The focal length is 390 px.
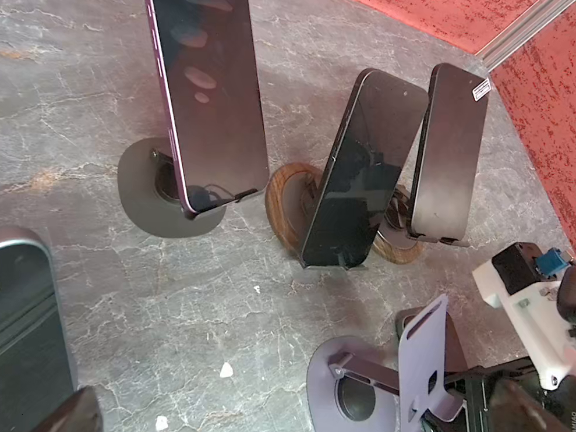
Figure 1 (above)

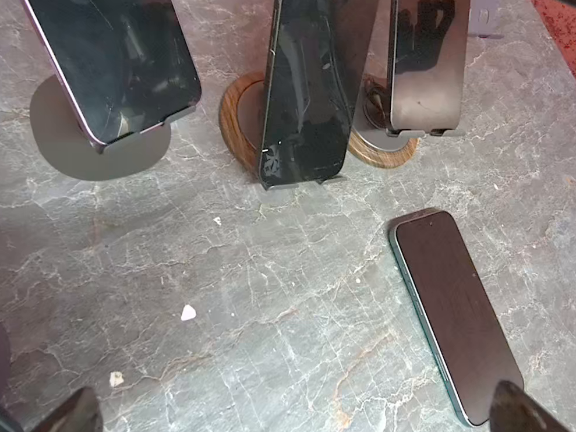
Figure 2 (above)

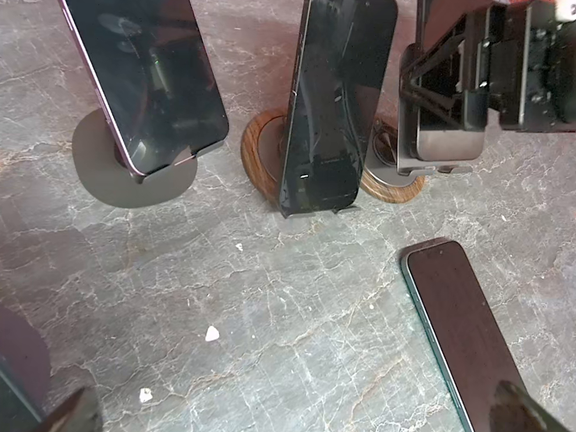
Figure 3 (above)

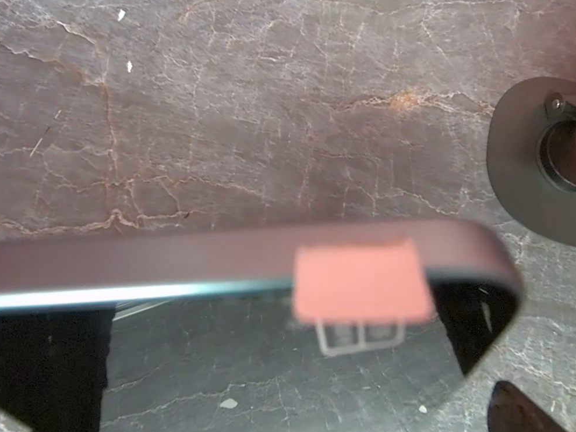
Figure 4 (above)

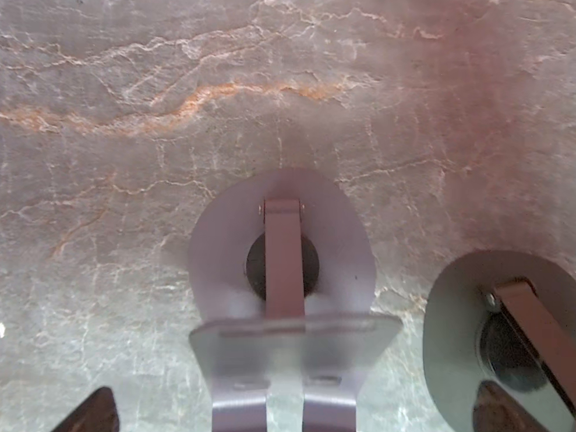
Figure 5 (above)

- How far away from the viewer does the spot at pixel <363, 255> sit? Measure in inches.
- 7.3 inches
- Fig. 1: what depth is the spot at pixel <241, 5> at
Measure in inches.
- 9.7 inches
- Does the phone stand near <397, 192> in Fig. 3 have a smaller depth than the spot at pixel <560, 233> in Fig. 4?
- No
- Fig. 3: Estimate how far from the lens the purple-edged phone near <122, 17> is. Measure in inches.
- 8.1 inches
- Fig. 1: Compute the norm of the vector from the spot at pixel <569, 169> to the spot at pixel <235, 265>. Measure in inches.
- 26.0 inches
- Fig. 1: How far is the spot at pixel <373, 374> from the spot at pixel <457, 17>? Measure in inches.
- 25.6 inches
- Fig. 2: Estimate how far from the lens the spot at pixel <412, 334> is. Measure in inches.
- 11.9 inches
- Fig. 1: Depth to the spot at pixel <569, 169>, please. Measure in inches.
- 26.7 inches
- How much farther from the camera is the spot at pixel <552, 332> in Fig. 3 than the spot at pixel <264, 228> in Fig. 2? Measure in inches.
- 3.7 inches
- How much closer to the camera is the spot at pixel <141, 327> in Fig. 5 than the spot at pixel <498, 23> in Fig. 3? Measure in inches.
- 1.1 inches
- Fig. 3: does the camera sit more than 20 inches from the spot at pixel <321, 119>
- No
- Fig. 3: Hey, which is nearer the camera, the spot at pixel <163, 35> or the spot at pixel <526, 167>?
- The spot at pixel <163, 35>
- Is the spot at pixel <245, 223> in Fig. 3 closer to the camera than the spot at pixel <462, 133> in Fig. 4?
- No
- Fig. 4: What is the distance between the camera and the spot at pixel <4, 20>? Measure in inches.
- 7.9 inches
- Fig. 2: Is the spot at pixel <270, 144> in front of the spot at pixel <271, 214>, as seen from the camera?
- Yes
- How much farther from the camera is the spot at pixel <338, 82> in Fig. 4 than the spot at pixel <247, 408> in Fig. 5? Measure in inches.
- 1.4 inches
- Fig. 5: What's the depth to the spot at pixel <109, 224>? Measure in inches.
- 7.3 inches
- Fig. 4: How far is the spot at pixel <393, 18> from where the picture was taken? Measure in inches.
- 8.1 inches
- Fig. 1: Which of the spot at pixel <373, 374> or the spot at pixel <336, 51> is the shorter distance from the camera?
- The spot at pixel <373, 374>
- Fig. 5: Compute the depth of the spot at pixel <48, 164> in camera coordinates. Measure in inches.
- 7.3 inches
